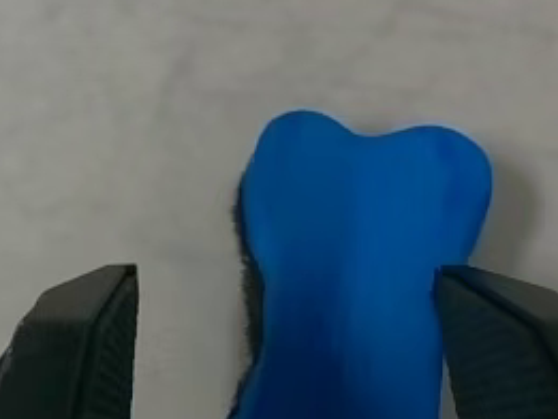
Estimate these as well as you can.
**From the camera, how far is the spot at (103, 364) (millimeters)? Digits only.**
79

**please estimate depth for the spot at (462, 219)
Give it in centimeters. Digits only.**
12.3

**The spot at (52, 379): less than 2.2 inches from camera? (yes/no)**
No.

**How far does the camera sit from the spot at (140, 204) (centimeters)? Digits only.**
13.6

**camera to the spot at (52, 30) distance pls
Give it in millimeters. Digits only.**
144

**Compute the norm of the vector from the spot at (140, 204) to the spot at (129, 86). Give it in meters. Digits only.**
0.021

